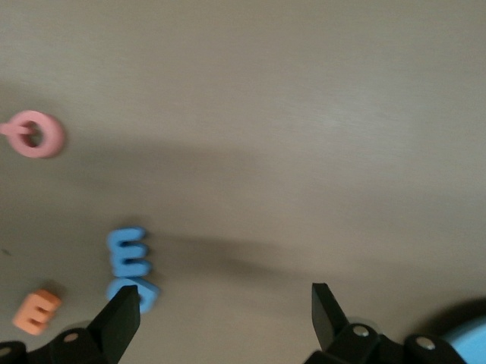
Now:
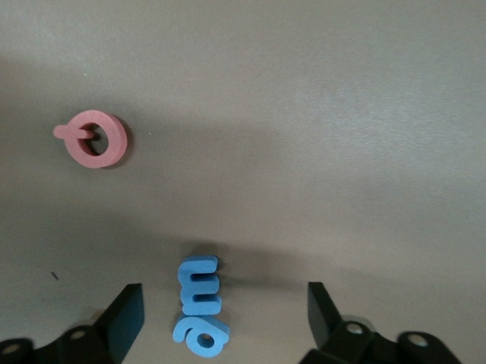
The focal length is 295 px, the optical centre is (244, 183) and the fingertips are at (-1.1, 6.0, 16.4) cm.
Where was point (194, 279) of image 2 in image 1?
[122, 245]
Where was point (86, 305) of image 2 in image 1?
[35, 276]
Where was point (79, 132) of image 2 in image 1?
[20, 128]
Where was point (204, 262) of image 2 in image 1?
[130, 231]
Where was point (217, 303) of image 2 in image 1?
[144, 266]
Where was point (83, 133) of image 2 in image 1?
[23, 129]
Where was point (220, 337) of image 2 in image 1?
[149, 295]
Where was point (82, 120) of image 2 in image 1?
[23, 119]
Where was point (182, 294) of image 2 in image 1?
[112, 259]
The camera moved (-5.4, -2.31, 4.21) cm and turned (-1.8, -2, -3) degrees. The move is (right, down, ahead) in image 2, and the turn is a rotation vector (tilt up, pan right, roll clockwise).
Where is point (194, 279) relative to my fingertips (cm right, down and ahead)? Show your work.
In image 1: (122, 245)
Lens distortion: small
Without the rotation = (122, 245) rotated by (1.8, 2, 3) degrees = (132, 229)
Shift in x = 132 - 194 = -62 px
Pixels from centre = 132 - 244 = -112 px
Depth = (focal length × move right - pixels from centre × move ahead) / shift = (295 × (-5.4) - (-112) × 4.21) / (-62) = (-1593 - (-471.52)) / (-62) = -1121.48 / (-62) = 18.1 cm
Right of the camera = (x - centre x) × depth / focal length = (194 - 244) × 18.1 / 295 = -3.1 cm
Down from the camera = (y - centre y) × depth / focal length = (279 - 183) × 18.1 / 295 = 5.9 cm
Offset = (right, down, depth) - fingertips = (-3.1, 5.9, 18.1) - (-1.1, 6.0, 16.4) = (-2.0, -0.1, 1.7) cm
Would the fingertips close on that exact spot? no
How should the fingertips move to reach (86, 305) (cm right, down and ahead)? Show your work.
In image 1: (35, 276)
Lens distortion: small
Without the rotation = (35, 276) rotated by (1.8, 2, 3) degrees = (48, 253)
Shift in y = 253 - 305 = -52 px
Pixels from centre = 253 - 183 = 70 px
Depth = (focal length × move down - pixels from centre × move ahead) / shift = (295 × (-2.31) - 70 × 4.21) / (-52) = (-681.45 - 294.7) / (-52) = -976.15 / (-52) = 18.8 cm
Right of the camera ≈ -10.2 cm
Down from the camera ≈ 7.9 cm
Offset = (right, down, depth) - fingertips = (-10.2, 7.9, 18.8) - (-1.1, 6.0, 16.4) = (-9.1, 1.9, 2.4) cm
Would the fingertips close on that exact spot? no
